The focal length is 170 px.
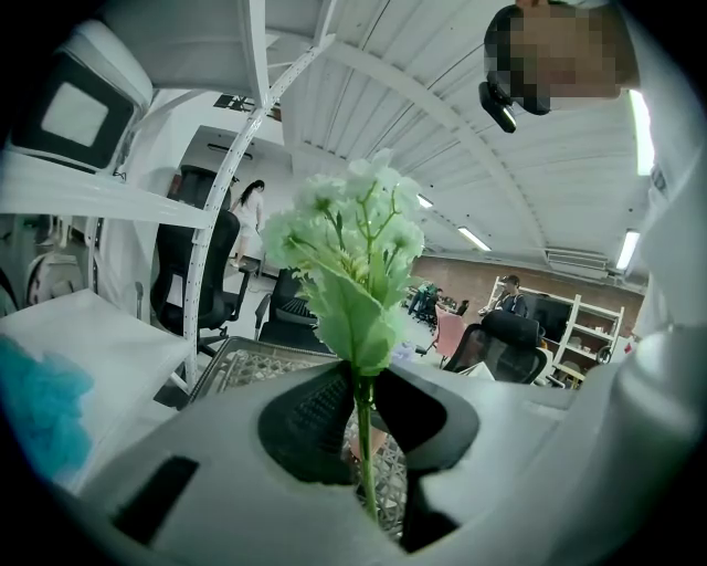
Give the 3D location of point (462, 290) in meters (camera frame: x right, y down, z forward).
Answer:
(2.790, 0.281, 4.024)

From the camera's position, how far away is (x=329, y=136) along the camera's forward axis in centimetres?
223.2

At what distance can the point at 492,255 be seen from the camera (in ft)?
12.486

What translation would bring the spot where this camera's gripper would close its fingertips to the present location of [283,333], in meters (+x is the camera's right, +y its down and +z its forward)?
(-0.499, 0.304, 0.920)

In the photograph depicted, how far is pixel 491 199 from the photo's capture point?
2.230m

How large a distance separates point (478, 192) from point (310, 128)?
295.7 centimetres

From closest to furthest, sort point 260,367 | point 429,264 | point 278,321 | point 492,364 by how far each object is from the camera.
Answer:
point 260,367, point 492,364, point 278,321, point 429,264

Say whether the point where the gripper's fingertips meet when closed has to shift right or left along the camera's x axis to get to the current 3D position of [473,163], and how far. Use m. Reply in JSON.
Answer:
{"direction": "right", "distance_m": 1.566}

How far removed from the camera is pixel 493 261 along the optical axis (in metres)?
3.727

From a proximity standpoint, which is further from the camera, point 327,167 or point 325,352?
point 327,167

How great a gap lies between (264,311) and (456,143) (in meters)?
2.645

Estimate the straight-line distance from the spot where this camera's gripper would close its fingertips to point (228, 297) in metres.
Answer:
1.267

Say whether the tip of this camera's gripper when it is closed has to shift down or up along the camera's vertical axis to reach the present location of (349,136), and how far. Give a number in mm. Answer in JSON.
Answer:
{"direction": "up", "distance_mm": 2281}

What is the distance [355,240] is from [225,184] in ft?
1.874

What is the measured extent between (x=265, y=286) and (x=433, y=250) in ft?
14.387

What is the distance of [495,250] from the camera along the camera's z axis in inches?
152.72

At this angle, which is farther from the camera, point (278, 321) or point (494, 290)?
point (494, 290)

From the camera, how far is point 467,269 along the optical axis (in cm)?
406.1

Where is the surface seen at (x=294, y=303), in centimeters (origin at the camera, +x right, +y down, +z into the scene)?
(-44.3, 16.8, 113.1)

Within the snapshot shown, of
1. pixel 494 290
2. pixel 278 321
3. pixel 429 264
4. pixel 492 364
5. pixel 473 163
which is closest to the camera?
pixel 492 364

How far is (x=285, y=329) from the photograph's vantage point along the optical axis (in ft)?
3.553

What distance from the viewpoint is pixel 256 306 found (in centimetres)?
233.0

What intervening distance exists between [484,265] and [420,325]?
93.82 inches

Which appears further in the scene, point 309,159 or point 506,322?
point 309,159

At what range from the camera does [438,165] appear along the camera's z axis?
2096 mm

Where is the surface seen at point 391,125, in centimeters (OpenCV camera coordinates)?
(44.2, -199.4, 168.3)

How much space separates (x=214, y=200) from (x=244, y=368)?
50.2 centimetres
